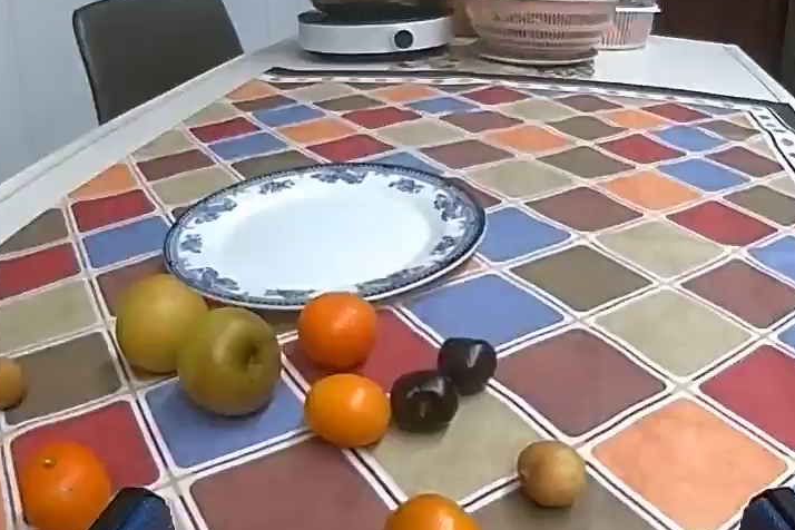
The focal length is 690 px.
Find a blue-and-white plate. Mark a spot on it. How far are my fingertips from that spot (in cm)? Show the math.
Where the fingertips would meet: pixel (462, 478), depth ≈ 12.9 cm
Blue-and-white plate: pixel (375, 232), depth ≈ 46.8 cm
Forward = object depth - fingertip depth = 46.8 - 12.9 = 33.9 cm
Right of the fingertips ≈ -5.6 cm
Down from the fingertips ≈ -7.5 cm
Straight-line distance = √(forward² + right² + down²) = √(33.9² + (-5.6)² + (-7.5)²) = 35.2 cm
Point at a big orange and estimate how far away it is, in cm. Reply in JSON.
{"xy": [66, 488], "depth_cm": 22.4}
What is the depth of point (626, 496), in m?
0.266
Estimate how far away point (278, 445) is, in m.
0.291
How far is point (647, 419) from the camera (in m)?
0.306
